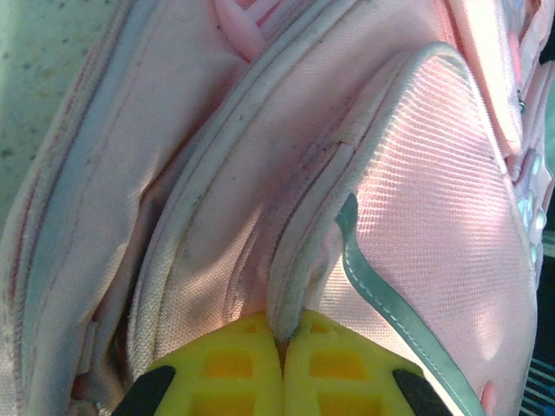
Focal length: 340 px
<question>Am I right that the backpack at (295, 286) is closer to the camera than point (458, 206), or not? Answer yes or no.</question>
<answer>Yes</answer>
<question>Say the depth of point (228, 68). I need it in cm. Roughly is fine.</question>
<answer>Roughly 11 centimetres from the viewpoint.</answer>
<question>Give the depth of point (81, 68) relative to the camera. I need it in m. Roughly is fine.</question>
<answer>Its depth is about 0.11 metres.</answer>
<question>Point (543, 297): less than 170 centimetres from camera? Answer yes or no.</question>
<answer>Yes</answer>
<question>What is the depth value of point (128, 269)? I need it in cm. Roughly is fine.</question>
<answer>The camera is 9 centimetres from point (128, 269).</answer>
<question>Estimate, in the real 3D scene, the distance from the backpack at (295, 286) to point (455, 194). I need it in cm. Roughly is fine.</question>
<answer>Straight line: 11 centimetres.</answer>
